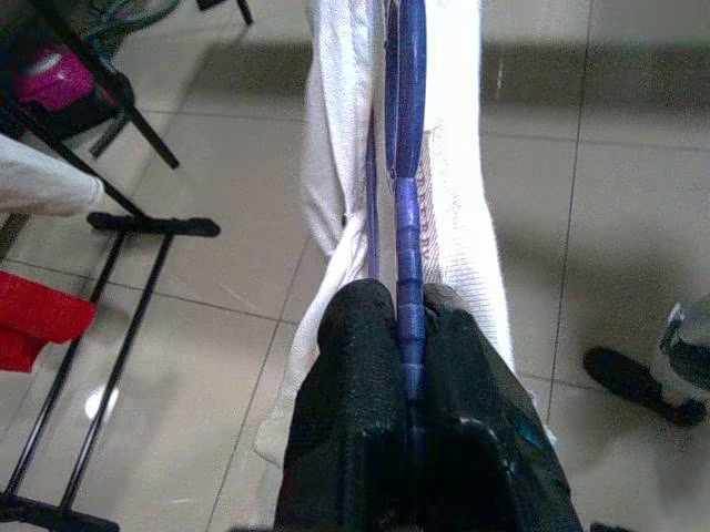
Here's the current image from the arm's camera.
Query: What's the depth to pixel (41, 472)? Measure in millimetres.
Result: Its depth is about 897 millimetres.
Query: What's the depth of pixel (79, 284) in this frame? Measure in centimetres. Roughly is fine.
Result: Maybe 106 centimetres.
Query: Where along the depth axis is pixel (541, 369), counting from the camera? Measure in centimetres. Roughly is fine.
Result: 81 centimetres.
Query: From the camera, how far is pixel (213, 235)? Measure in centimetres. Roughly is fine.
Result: The depth is 104 centimetres.
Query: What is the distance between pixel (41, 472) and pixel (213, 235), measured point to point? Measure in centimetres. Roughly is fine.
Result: Around 58 centimetres, point to point.
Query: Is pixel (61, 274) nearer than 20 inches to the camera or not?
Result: No.
